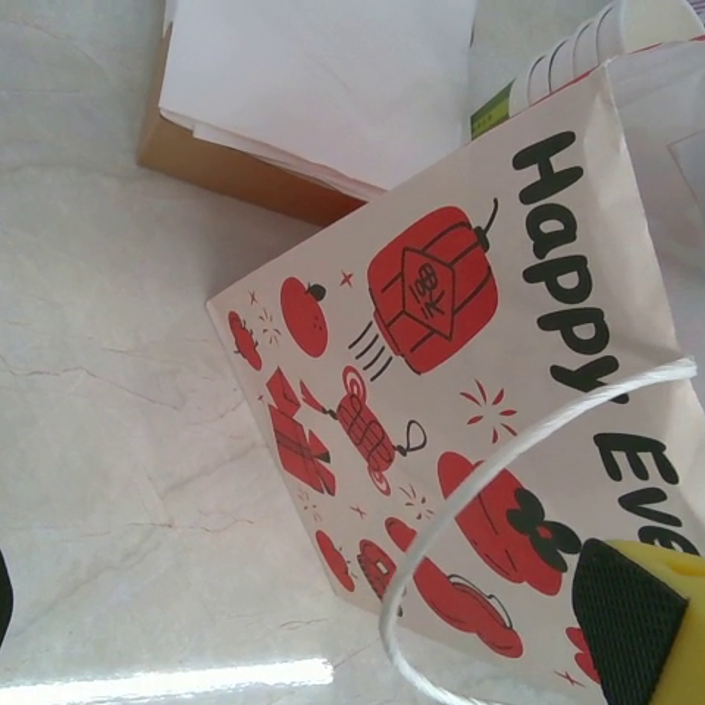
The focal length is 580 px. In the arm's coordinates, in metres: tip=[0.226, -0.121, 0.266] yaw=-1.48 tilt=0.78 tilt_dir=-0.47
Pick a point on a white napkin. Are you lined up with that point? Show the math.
White napkin: pixel (345, 91)
Where the gripper would land if lowered vertically: (74, 496)
Offset right in the picture ≈ 0.133 m
Offset up in the picture ≈ 0.238 m
Picture right, in the arm's axes = (cos(yaw), sin(yaw)) = (cos(-1.48), sin(-1.48)) = (0.091, -0.996)
Picture up, in the arm's axes = (-sin(yaw), cos(yaw)) = (0.996, 0.091)
Move = offset right × picture right + offset up × picture up = 0.133 × (0.091, -0.996) + 0.238 × (0.996, 0.091) = (0.249, -0.111) m
Goal = tip + move = (0.226, -0.121) + (0.249, -0.111) = (0.475, -0.232) m
Distance to move = √(0.249² + (-0.111)²) = 0.273 m
Lined up (within 0.02 m)? 0.273 ≥ 0.02, so no
